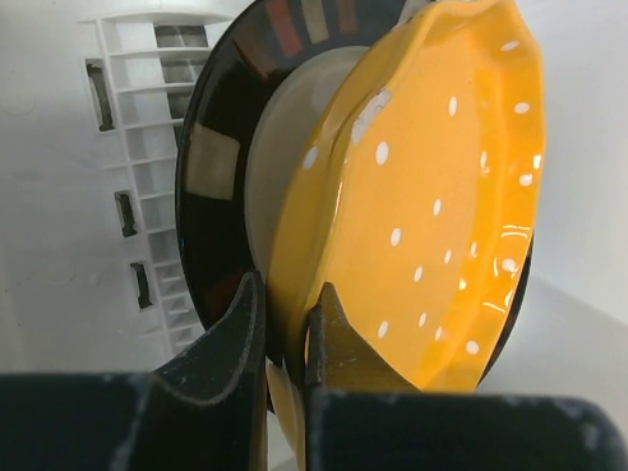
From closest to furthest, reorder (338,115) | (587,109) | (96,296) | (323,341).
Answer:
(323,341) < (338,115) < (96,296) < (587,109)

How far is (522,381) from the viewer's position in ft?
0.987

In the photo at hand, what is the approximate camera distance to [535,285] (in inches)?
13.44

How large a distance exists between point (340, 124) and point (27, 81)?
0.437ft

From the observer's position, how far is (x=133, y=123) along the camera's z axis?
0.205 metres

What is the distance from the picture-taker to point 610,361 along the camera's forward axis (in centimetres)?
29.7

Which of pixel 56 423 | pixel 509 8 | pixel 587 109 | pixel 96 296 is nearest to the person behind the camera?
pixel 56 423

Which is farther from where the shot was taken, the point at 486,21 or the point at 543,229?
the point at 543,229

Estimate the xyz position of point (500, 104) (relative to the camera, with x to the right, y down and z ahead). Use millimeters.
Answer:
(87, -61, 229)

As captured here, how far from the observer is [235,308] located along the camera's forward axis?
116mm

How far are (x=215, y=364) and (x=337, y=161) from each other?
5.9 cm

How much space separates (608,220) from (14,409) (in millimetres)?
326

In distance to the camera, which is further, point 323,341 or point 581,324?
point 581,324

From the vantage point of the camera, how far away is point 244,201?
20.6cm

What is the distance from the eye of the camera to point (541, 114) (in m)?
0.231

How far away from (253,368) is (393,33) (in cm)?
10.2

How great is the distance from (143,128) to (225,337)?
0.452 ft

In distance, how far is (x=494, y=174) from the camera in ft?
0.820

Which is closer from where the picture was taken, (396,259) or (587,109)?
(396,259)

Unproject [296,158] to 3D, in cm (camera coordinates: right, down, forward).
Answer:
(-0.8, -3.4, 22.5)

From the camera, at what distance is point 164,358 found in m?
0.220

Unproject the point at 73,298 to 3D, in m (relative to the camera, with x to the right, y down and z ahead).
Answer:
(-0.096, 0.025, 0.200)
